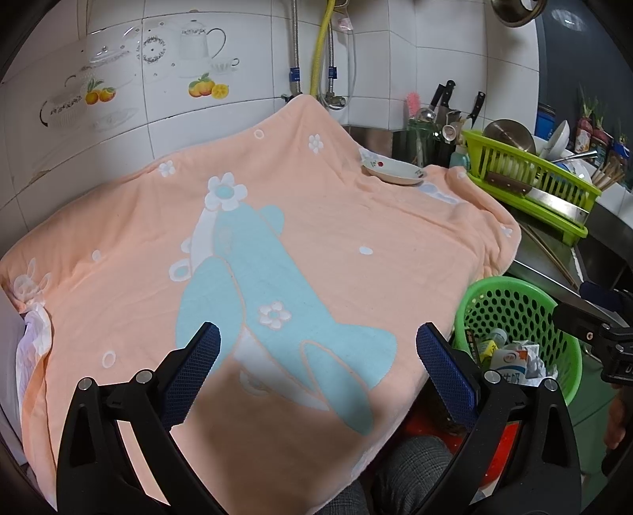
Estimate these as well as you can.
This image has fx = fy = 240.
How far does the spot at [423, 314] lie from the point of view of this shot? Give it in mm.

262 millimetres

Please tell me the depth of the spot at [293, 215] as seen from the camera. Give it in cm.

45.4 centimetres

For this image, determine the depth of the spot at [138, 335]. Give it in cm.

22.7 centimetres

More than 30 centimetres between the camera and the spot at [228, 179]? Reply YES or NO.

YES

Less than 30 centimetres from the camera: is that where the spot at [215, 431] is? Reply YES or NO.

YES

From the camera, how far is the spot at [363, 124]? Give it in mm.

744 millimetres

